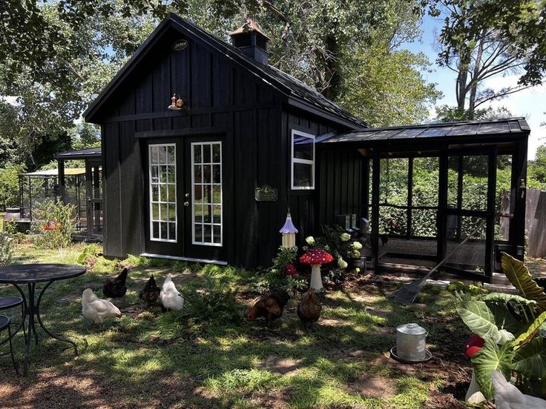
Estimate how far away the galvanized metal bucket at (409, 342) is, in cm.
329.1
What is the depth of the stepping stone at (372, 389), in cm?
289.1
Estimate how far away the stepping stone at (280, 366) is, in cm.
327.1
